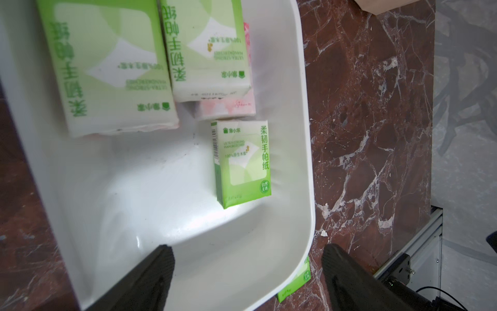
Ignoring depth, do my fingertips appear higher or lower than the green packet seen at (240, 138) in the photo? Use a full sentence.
In the photo, the fingertips appear lower than the green packet seen at (240, 138).
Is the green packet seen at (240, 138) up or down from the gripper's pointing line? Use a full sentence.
To aim directly at the green packet seen at (240, 138), the end effector must shift, in its own frame, up.
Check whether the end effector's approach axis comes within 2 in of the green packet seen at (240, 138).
Yes.
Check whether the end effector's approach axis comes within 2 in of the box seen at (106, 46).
No.
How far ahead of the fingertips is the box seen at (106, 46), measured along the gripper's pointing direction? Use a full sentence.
The approach-axis offset between the TCP and the box seen at (106, 46) is 37 mm.
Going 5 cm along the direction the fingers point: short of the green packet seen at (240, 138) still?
Yes.
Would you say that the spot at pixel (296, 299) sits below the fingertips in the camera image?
Yes.
